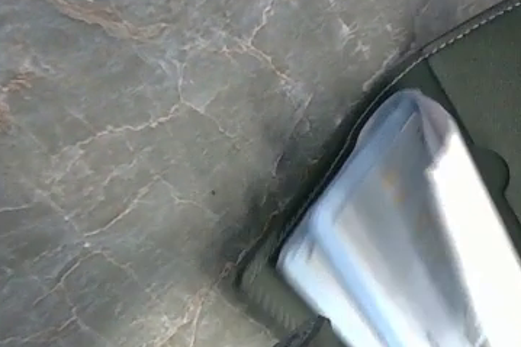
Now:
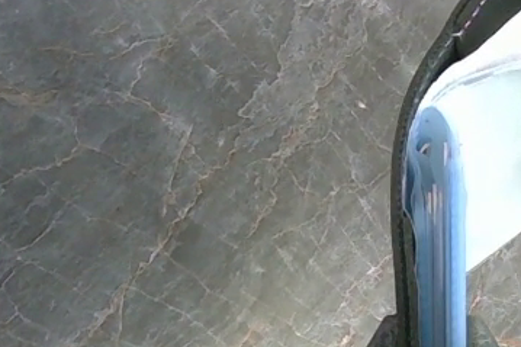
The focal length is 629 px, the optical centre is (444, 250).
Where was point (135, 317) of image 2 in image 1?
[211, 329]
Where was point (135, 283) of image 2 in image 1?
[217, 288]
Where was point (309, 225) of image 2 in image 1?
hidden
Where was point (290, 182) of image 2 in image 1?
hidden
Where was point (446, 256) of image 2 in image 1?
moved
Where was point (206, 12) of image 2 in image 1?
out of view
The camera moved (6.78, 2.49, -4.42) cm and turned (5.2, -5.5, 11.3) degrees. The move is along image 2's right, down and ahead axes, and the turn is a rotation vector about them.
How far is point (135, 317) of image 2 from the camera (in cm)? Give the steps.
Match in image 1: (211, 329)
Lens distortion: small
Without the rotation = (211, 329) rotated by (-5.2, 5.5, -11.3) degrees = (299, 422)
Shift in x = 299 - 135 = 164 px
Pixels from centre = 299 - 444 = -145 px
Depth = (focal length * move right - pixels from centre * move ahead) / shift = (629 * 6.78 - (-145) * (-4.42)) / 164 = (4264.62 - 640.9) / 164 = 3623.72 / 164 = 22.1 cm
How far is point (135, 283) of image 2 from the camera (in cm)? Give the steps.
Match in image 1: (217, 288)
Lens distortion: small
Without the rotation = (217, 288) rotated by (-5.2, 5.5, -11.3) degrees = (298, 381)
Shift in x = 298 - 135 = 163 px
Pixels from centre = 298 - 444 = -146 px
Depth = (focal length * move right - pixels from centre * move ahead) / shift = (629 * 6.78 - (-146) * (-4.42)) / 163 = (4264.62 - 645.32) / 163 = 3619.3 / 163 = 22.2 cm
